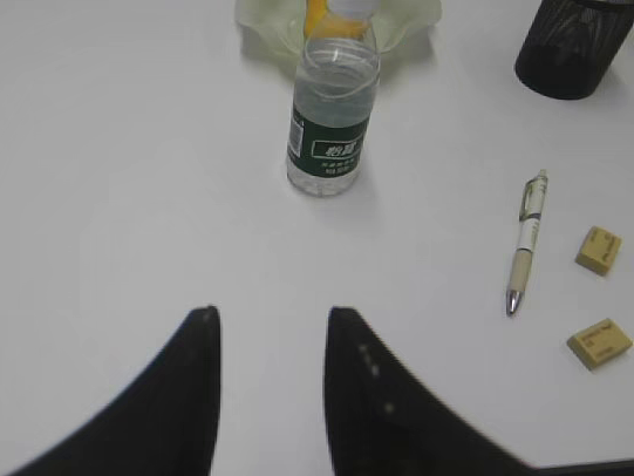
* **side shift to align with the pen @ [533, 197]:** right by 8.1 inches
* **the yellow eraser @ [601, 341] sideways correction:** right by 8.3 inches
* **the bottle @ [338, 68] lateral displacement:** right by 1.8 inches
* **the bottle @ [338, 68] camera range:** 14.5 inches
* **vertical aim offset for the bottle @ [338, 68], gripper frame:** up by 0.7 inches
